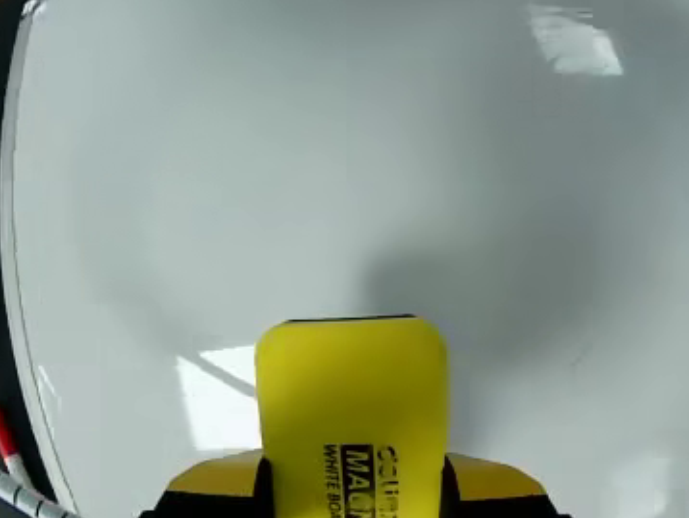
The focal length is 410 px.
Looking at this photo, what's the depth of pixel (636, 480)? [inches] Roughly is fine. Don't use digits.

seven inches

Which is nearer to us in this shot, pixel (509, 476) or pixel (14, 295)?

pixel (509, 476)

Tell me the distance between the camera and pixel (389, 249). [inches] Roughly is fine. Don't use digits.

seven inches

What depth does the camera see pixel (655, 278) at? [inches] Roughly is fine. Don't use digits.

seven inches

how far pixel (636, 480) from pixel (389, 249)
[inches] Roughly is fine. Don't use digits.

eight inches

Tell me how far into the scene pixel (91, 374) sits, measured from the camera. [inches] Roughly is fine. Don't use digits.

eight inches

Checking: how far is pixel (178, 16) from my camera right now? [inches] Roughly is fine. Don't use digits.

eight inches

